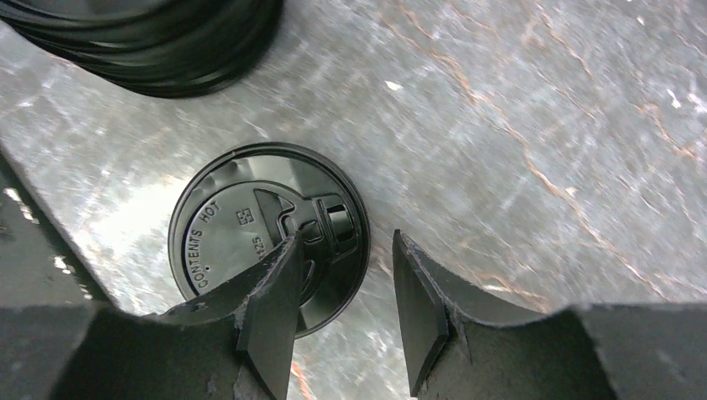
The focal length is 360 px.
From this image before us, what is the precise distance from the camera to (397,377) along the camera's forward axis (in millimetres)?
175

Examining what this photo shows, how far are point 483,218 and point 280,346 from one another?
119mm

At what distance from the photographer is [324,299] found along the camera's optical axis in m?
0.158

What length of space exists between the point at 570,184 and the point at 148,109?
20.6 centimetres

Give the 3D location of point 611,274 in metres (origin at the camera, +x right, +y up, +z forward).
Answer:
(0.136, -0.038, 0.186)

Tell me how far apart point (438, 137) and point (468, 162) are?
19mm

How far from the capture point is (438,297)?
8.2 centimetres

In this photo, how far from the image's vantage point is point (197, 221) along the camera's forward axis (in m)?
0.152

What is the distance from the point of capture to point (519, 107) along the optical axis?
0.586 ft

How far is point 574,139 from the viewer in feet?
0.598

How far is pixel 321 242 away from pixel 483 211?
0.082 meters

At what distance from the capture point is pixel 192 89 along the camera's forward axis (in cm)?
14.1

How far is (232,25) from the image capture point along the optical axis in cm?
11.3

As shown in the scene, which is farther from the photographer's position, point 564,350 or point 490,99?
point 490,99

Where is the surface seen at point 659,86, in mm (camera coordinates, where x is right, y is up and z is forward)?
(161, 60, 187)

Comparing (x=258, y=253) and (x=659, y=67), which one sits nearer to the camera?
(x=258, y=253)

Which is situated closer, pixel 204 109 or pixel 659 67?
pixel 204 109
